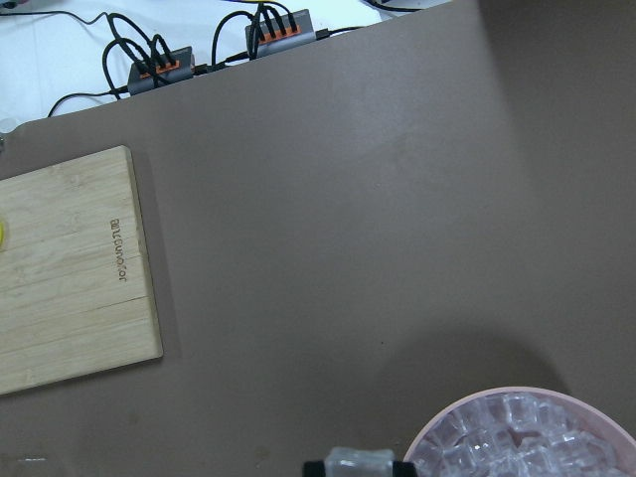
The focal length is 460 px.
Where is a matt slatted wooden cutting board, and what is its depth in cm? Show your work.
Position in the image: (78, 317)
Edges: (48, 167), (81, 374)
Span in pixels = sqrt((81 - 48)^2 + (374 - 167)^2) = 210 px
True span ≈ 23.7 cm
Depth = focal length * true span / span in pixels = 460 * 23.7 / 210 = 51.9 cm
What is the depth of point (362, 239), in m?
0.48
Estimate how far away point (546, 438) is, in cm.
36.5
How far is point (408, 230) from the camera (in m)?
0.47
